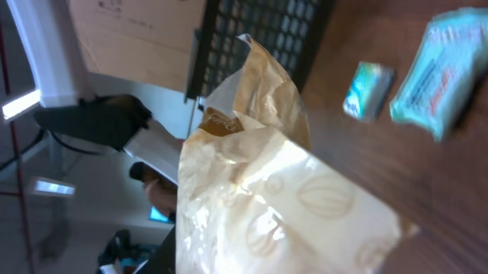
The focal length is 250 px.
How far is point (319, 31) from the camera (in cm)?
55.4
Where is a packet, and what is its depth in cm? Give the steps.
Pixel: (428, 103)
Opposite edges: (417, 54), (474, 81)
Apparent size = sqrt((474 - 417)^2 + (81 - 54)^2) = 63 px
Physical size: about 6.3 cm
Distance from the camera = focal length * physical size / apparent size = 250 * 6.3 / 63 = 25.0 cm
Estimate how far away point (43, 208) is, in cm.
293.2
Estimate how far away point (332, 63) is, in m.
0.496
